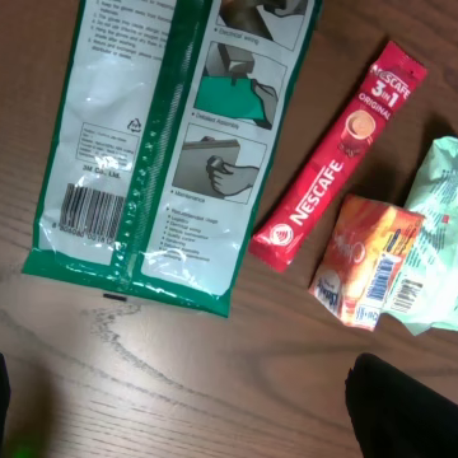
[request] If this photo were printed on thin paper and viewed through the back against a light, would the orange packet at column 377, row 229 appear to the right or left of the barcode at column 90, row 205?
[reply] Left.
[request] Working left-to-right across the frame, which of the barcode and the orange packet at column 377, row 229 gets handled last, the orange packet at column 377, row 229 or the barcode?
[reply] The orange packet.
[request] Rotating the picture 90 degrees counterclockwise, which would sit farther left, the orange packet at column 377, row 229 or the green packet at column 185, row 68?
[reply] The green packet.
